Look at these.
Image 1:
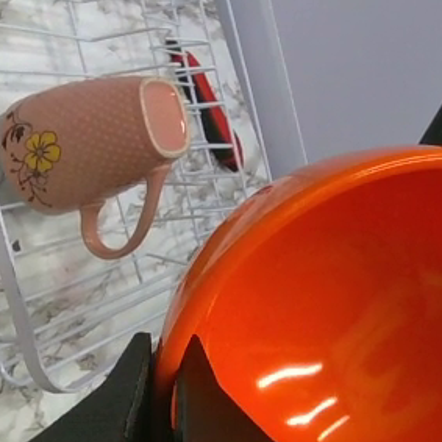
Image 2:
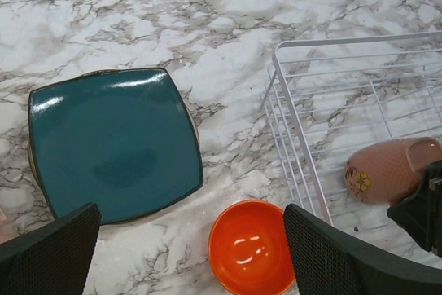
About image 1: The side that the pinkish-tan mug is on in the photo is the left.
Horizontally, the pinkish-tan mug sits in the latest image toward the right.
